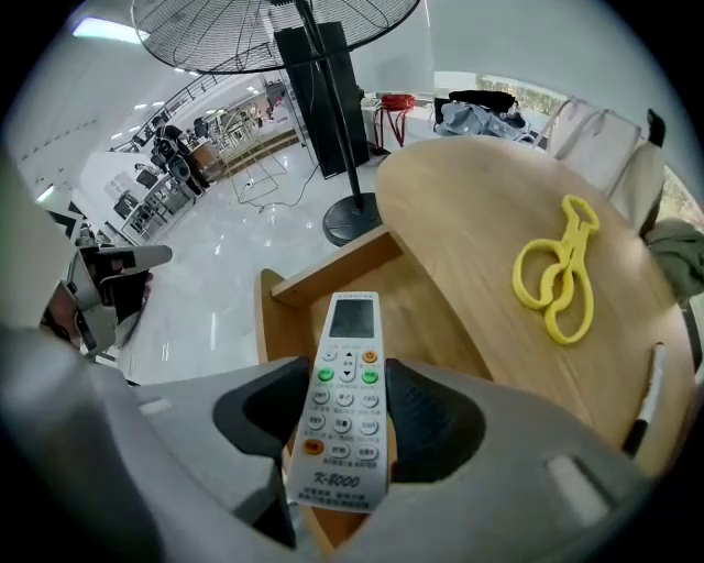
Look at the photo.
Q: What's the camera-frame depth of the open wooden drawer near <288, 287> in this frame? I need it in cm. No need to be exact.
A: About 22 cm.
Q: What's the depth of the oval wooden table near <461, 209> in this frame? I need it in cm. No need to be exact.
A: About 14 cm.
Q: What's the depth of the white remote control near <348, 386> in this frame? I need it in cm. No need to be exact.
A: About 8 cm.
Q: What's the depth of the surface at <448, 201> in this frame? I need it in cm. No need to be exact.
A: About 15 cm.
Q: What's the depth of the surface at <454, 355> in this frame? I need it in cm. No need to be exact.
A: About 16 cm.
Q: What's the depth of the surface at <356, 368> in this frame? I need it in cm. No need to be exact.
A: About 9 cm.
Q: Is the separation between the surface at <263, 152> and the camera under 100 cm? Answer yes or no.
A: No.
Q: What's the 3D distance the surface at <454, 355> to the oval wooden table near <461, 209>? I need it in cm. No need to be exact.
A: About 16 cm.
